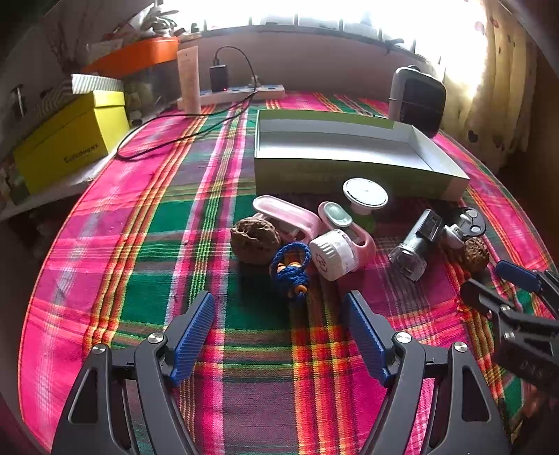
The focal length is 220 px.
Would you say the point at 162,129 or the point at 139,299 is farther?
the point at 162,129

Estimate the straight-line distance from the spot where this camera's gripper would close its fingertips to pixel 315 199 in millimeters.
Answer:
90

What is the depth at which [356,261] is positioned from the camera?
0.400 ft

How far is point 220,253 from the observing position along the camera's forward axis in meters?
0.14

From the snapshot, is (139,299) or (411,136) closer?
(139,299)

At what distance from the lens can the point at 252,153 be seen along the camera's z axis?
234 millimetres

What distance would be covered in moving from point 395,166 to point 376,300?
4.52 inches

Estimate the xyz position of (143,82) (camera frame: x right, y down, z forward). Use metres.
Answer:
(-0.347, -0.396, 0.357)

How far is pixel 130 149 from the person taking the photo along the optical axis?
10.50 inches

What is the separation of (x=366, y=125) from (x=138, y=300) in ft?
1.10

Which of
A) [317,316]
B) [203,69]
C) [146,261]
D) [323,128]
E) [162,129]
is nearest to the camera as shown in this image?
[317,316]

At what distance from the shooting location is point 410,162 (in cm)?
24.1

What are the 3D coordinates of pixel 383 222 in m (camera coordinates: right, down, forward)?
(0.088, -0.013, 0.166)

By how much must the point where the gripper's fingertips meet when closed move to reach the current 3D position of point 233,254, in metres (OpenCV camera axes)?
(-0.031, -0.024, 0.013)

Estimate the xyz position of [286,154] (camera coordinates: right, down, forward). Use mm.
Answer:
(8, -94, 230)

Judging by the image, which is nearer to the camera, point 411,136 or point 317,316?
point 317,316

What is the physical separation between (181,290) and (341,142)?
255 millimetres

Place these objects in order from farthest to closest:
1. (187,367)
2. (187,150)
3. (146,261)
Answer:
(187,150) → (146,261) → (187,367)

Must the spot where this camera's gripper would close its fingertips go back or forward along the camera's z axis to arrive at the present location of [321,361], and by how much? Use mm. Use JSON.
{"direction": "back", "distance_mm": 31}

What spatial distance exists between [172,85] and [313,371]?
74.5 centimetres

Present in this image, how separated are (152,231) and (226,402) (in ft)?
0.46

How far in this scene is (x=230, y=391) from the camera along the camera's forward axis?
8.8 cm

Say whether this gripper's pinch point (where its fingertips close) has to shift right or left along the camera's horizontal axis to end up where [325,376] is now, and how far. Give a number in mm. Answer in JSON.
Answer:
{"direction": "right", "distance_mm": 24}

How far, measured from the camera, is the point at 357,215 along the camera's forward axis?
141 millimetres

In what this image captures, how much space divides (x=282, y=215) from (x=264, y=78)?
0.60m

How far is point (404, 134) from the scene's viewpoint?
270mm

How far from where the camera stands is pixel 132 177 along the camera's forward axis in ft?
0.70
